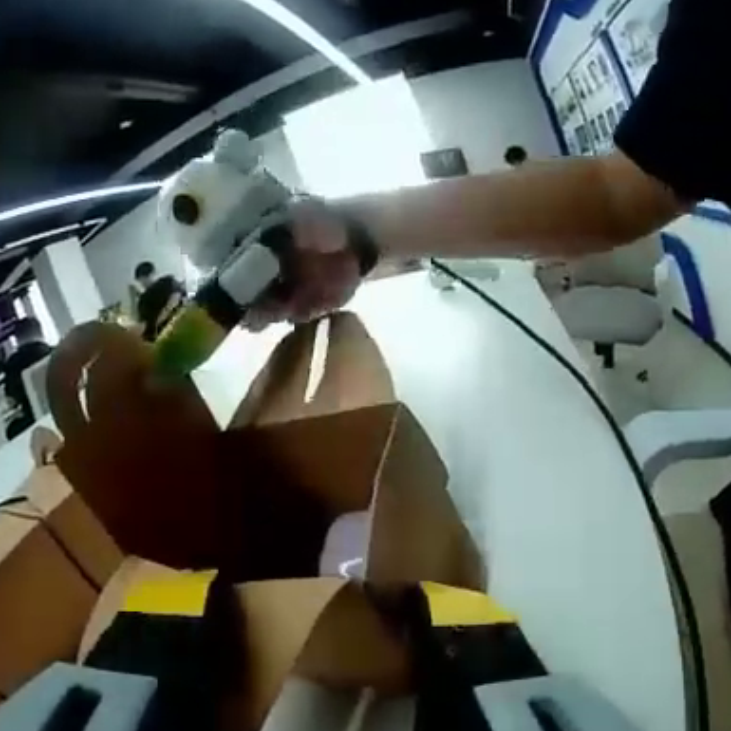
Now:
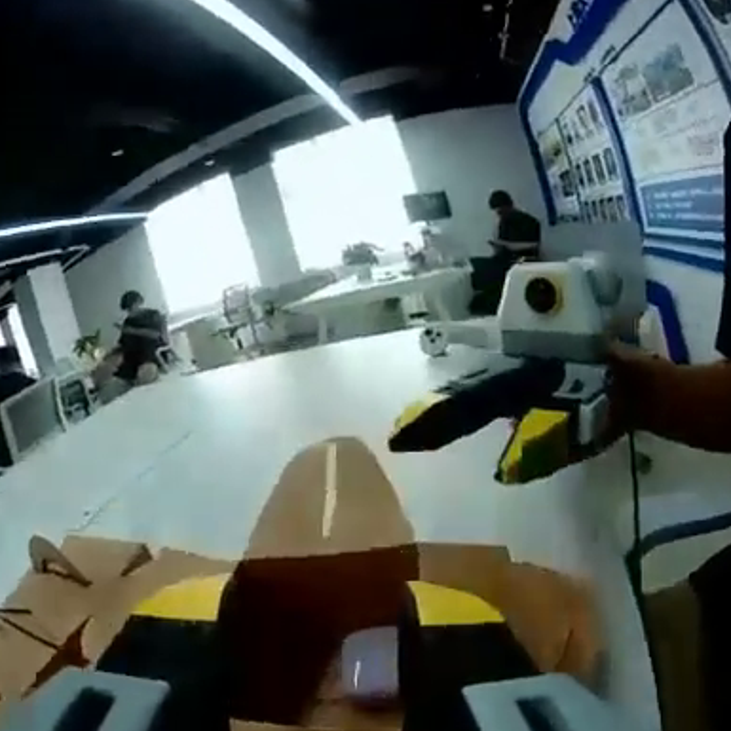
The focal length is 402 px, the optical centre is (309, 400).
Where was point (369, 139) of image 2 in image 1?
[380, 98]
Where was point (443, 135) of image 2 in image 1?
[456, 92]
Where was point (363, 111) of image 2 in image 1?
[374, 70]
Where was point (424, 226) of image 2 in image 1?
[440, 183]
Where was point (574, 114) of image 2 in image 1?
[585, 69]
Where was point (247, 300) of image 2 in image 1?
hidden
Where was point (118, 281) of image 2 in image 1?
[137, 251]
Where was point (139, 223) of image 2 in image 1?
[154, 192]
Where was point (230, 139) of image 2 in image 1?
[240, 105]
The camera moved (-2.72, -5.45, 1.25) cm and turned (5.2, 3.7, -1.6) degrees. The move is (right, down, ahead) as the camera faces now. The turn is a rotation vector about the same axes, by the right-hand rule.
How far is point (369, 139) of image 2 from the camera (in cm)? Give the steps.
In image 1: (380, 98)
Lens distortion: too large to triangulate
Depth ≈ 381.1 cm
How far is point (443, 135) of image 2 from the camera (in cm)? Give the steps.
In image 1: (456, 92)
Lens distortion: too large to triangulate
Depth ≈ 352.0 cm
